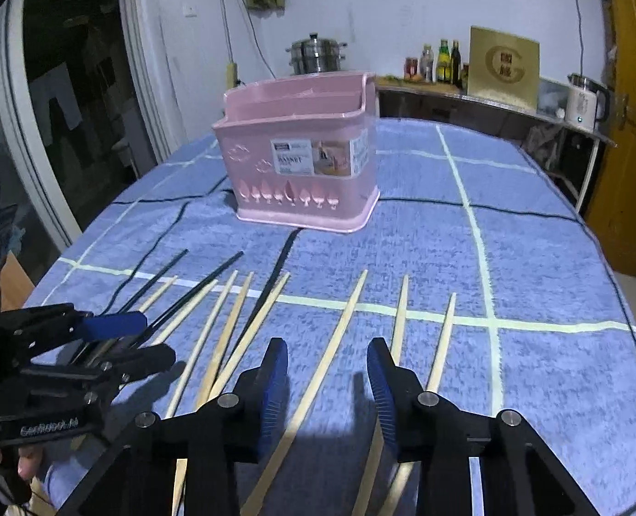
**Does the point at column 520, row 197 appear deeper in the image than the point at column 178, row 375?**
Yes

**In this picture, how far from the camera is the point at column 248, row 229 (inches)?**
11.0 in

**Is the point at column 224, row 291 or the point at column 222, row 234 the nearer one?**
The point at column 224, row 291

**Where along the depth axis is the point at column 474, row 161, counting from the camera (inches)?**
14.6 in

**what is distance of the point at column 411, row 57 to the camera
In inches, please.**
46.1 in

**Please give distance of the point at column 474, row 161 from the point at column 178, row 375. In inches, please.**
18.1 in

